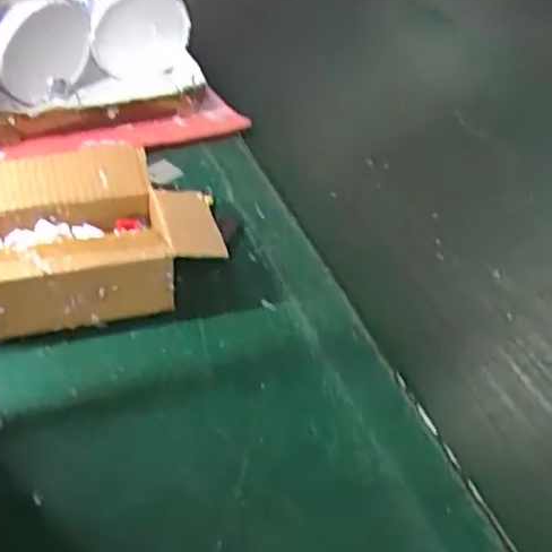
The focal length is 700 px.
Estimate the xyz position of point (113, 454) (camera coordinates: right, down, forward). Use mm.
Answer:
(-99, 109, 418)

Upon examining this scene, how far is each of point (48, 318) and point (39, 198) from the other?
0.324 feet

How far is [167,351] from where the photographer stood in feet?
1.585

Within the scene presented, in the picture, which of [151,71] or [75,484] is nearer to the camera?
[75,484]

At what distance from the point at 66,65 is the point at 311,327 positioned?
1.273 feet

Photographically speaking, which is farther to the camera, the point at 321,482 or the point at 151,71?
the point at 151,71

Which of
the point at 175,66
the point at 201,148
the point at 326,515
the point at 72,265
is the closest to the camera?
the point at 326,515

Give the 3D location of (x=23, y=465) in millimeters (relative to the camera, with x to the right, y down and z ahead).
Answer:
(-150, 112, 401)

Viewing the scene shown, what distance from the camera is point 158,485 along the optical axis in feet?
1.315

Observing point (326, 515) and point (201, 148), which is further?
point (201, 148)

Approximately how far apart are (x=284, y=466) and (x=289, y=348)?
0.321 feet

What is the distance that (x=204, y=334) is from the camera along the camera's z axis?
0.499 m

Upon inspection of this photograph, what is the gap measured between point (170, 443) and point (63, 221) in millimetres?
197

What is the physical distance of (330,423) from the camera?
1.450ft

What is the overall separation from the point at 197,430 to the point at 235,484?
49mm

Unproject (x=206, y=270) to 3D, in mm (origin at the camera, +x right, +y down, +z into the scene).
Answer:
(-56, -4, 562)

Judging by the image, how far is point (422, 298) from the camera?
0.712 metres

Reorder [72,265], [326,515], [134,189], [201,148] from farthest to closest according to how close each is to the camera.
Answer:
[201,148]
[134,189]
[72,265]
[326,515]

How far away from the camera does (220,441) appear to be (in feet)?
1.412

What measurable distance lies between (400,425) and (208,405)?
12.4cm

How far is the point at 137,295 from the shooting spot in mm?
484

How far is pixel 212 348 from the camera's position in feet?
1.619

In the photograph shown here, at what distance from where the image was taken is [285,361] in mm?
482
